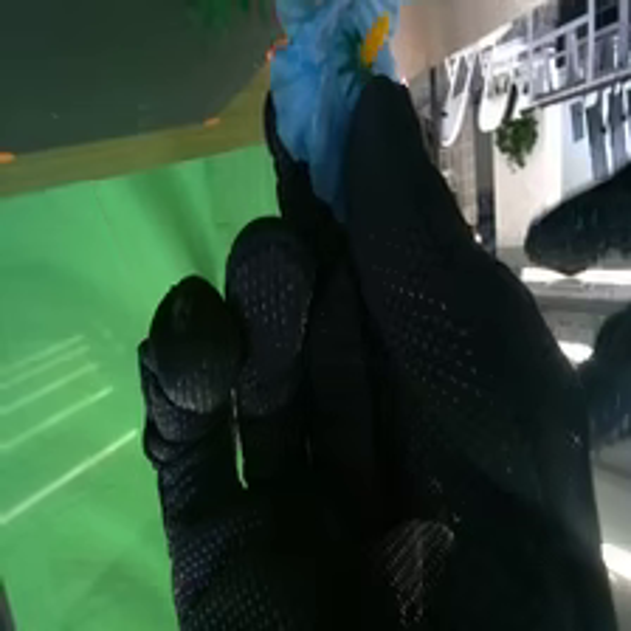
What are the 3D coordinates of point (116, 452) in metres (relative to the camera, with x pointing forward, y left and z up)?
(1.138, 0.726, -0.281)

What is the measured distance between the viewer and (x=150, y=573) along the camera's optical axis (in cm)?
123.0

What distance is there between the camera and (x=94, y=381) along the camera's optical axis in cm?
108.0

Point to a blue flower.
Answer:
(314, 91)

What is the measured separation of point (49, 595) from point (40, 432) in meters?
0.318

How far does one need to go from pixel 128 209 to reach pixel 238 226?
0.381 m

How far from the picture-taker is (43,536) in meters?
1.039

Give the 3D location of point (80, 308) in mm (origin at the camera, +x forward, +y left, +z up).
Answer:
(1036, 783, 9)

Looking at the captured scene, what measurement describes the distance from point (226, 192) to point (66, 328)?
0.585 m

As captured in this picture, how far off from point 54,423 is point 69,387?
0.077 metres

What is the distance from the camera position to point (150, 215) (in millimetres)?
1103

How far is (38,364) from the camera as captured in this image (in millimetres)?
995

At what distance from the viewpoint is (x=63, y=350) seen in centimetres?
102.6

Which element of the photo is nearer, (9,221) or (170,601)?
(9,221)

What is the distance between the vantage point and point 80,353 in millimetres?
1051

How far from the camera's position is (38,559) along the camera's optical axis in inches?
40.71
